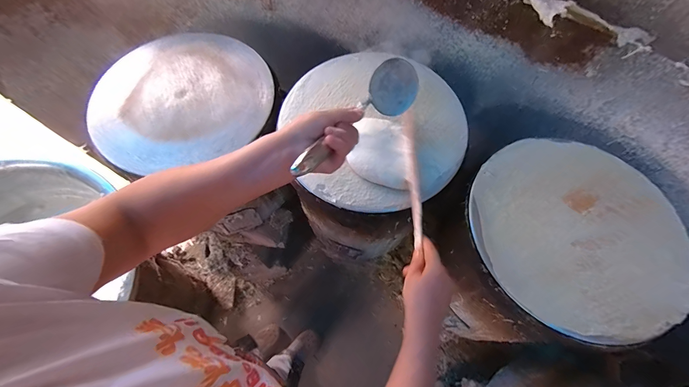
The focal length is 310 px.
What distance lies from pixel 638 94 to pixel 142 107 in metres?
0.998

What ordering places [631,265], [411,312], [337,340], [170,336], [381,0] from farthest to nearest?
[337,340], [381,0], [631,265], [411,312], [170,336]

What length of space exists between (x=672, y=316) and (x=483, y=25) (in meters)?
0.620

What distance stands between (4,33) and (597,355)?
1.582 m

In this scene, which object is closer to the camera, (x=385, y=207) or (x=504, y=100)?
(x=385, y=207)

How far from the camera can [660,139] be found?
0.626 m

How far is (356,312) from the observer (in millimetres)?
1299

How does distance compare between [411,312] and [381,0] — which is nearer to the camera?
[411,312]

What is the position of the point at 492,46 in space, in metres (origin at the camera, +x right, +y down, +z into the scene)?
(0.329, -0.327, 0.679)

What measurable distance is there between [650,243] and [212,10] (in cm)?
109.0

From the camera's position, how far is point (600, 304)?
0.488 meters

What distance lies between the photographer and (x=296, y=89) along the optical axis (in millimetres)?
653

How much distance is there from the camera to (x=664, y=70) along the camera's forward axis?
0.547 meters

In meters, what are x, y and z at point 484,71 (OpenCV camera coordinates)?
(0.338, -0.295, 0.741)

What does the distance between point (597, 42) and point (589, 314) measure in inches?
19.30

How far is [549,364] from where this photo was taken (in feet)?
2.421

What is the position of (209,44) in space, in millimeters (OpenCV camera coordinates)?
(-316, -347, 714)

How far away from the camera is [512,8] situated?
598 millimetres

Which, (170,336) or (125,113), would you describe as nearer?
(170,336)

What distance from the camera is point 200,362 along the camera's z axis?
0.287m

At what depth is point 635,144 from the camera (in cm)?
66.4

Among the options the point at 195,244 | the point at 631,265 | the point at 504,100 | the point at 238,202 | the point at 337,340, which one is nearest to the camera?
the point at 238,202

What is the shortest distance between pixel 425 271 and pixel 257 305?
1.079m
